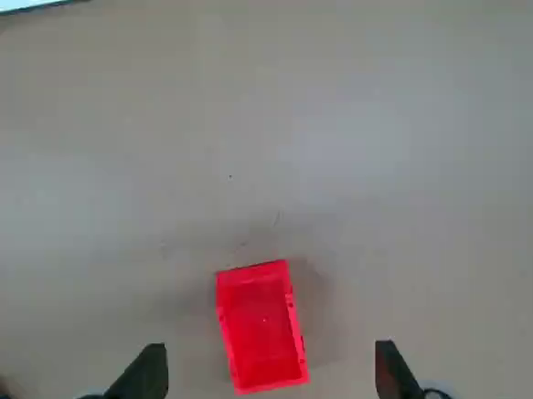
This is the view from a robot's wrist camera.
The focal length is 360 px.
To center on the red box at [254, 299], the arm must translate left.
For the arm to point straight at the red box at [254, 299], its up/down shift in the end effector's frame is 12 cm down.
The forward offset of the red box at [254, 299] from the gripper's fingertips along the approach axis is 41 cm.
